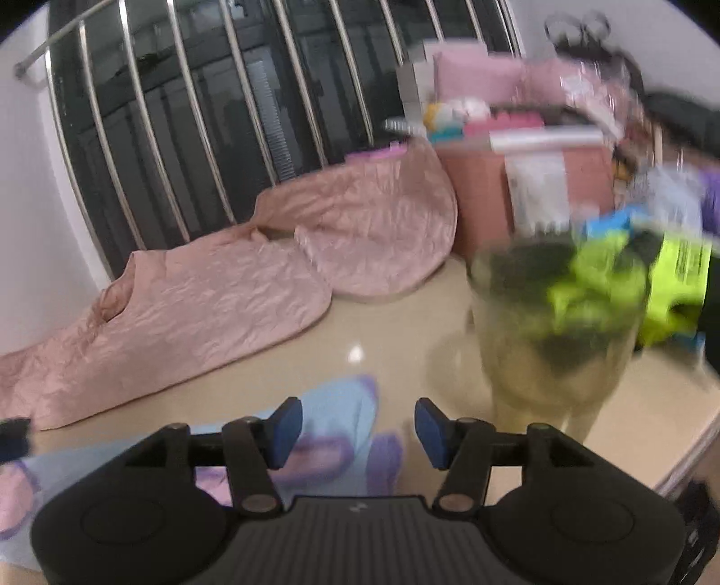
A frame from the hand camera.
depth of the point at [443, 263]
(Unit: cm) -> 40.4 centimeters
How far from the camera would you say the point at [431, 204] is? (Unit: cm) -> 39.2 centimeters
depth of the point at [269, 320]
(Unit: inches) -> 14.7 inches
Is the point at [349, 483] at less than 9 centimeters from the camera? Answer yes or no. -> no
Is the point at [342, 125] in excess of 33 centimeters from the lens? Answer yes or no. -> yes
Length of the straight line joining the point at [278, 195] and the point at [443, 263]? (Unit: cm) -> 37.9 centimeters
